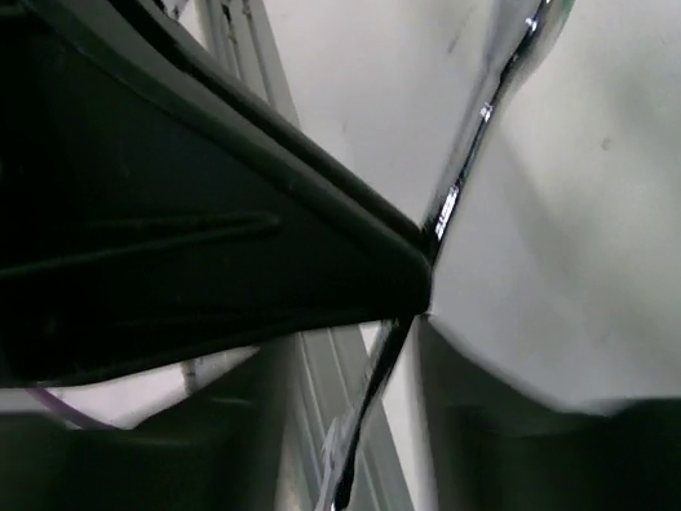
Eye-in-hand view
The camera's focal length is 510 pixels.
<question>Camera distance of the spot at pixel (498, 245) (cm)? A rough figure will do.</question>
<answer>About 20 cm from the camera.</answer>
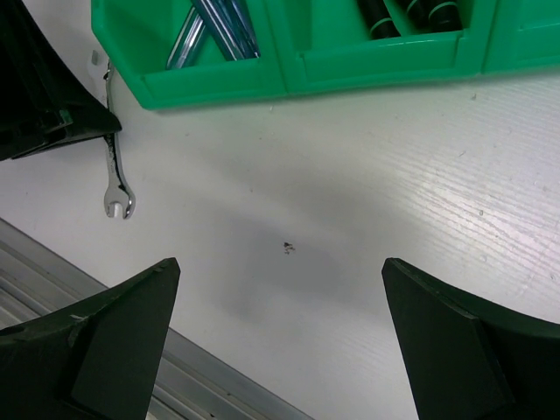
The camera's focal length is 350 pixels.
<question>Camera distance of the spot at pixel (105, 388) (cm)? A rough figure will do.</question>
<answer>About 9 cm from the camera.</answer>
